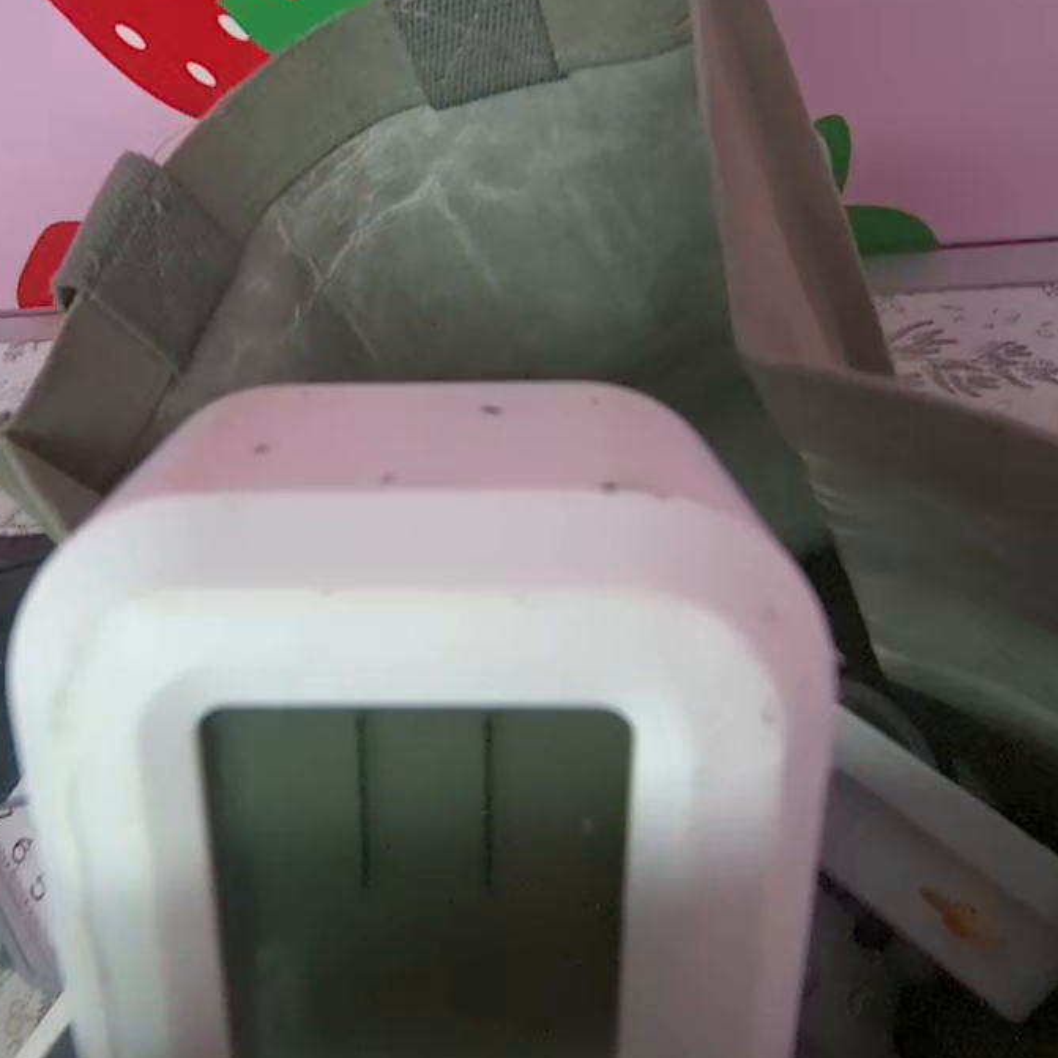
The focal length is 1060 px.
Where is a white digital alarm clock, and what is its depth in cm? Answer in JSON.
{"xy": [429, 647], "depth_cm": 6.6}
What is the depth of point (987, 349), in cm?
45.2
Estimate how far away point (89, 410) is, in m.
0.24
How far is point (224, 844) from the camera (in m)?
0.07
